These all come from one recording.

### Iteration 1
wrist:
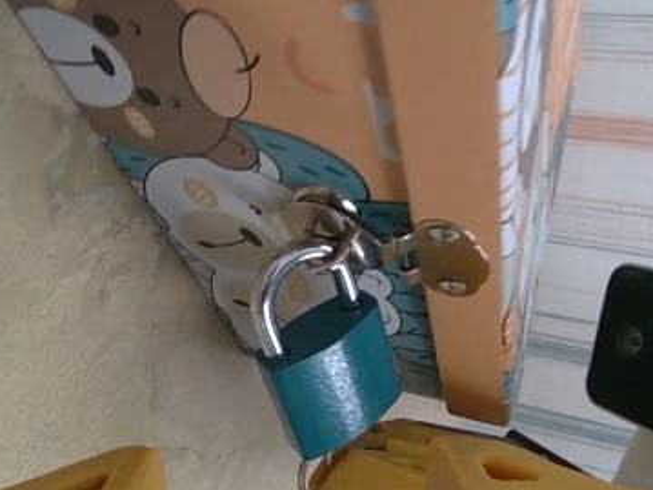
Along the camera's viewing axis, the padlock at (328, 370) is 0.125 meters out.

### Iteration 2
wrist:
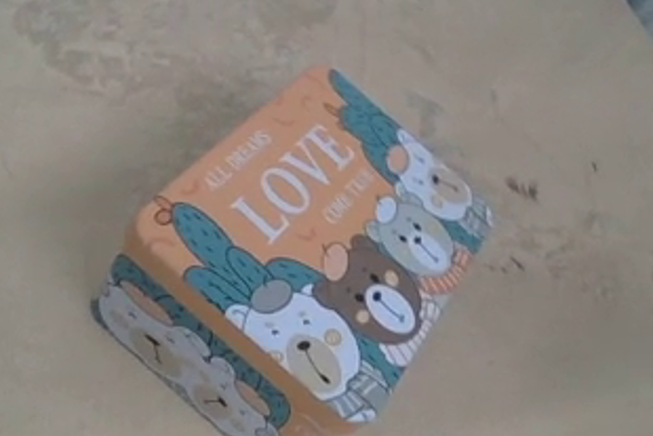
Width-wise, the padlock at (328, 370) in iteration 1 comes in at 0.023 meters.
